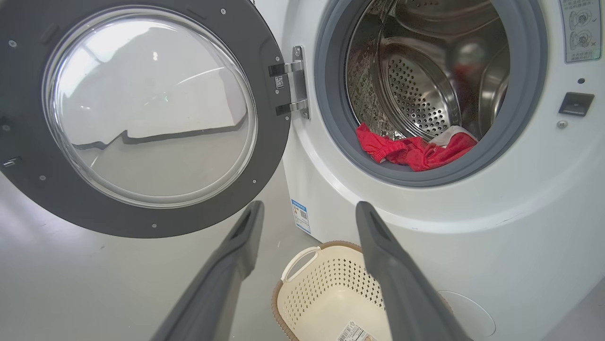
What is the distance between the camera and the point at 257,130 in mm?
460

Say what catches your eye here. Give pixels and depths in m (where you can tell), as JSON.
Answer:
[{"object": "clothes", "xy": [411, 151], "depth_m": 0.418}, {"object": "basket", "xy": [292, 265]}, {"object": "door hinge", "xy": [292, 85], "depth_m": 0.480}]

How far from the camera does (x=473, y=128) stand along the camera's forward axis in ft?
1.965

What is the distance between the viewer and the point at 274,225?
84.5 centimetres

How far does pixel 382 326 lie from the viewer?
0.505 metres

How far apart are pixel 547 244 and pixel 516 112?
172mm

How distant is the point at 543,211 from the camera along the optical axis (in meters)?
0.265

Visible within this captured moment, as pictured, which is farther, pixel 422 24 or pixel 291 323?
pixel 422 24

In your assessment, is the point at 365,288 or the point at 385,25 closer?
the point at 365,288

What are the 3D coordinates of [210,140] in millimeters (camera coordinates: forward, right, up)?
(427, -168, 90)

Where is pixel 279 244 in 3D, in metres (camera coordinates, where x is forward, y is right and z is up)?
(0.761, -0.073, -0.181)

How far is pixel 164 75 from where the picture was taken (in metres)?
0.351

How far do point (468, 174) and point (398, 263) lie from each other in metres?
0.340

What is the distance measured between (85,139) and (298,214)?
525 mm

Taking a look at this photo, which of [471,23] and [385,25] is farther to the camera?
[385,25]

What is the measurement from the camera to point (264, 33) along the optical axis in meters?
0.402

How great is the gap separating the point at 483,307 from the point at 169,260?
82.2cm

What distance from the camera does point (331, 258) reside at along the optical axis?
1.834ft
